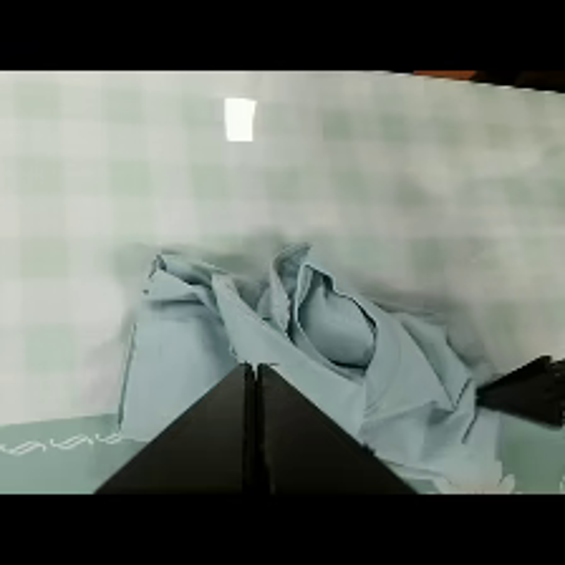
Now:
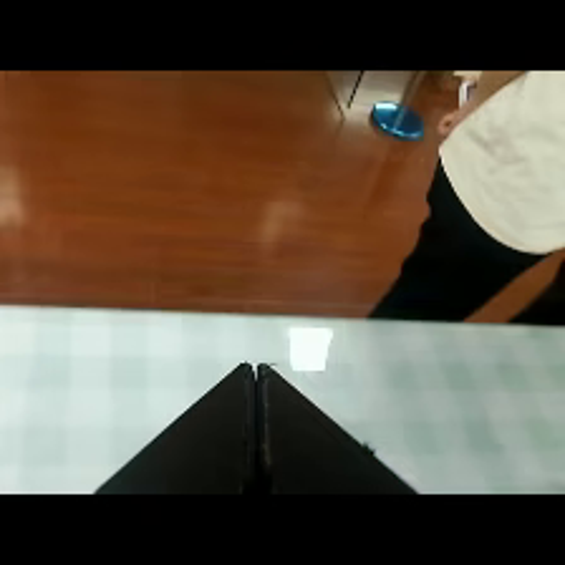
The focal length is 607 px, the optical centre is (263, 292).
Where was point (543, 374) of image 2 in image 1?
[477, 134]
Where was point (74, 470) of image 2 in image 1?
out of view
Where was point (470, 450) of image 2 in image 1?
[395, 203]
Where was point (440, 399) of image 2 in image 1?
[372, 152]
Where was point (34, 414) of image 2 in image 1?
out of view
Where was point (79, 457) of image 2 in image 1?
out of view
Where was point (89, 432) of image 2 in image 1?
out of view
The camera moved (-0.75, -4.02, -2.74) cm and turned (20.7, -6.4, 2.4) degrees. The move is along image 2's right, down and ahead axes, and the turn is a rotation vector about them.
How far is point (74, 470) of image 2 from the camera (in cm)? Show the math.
In image 1: out of view, so can't triangulate
Estimated depth ≈ 54.4 cm
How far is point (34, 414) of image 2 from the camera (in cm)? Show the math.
In image 1: out of view, so can't triangulate
Estimated depth ≈ 56.9 cm
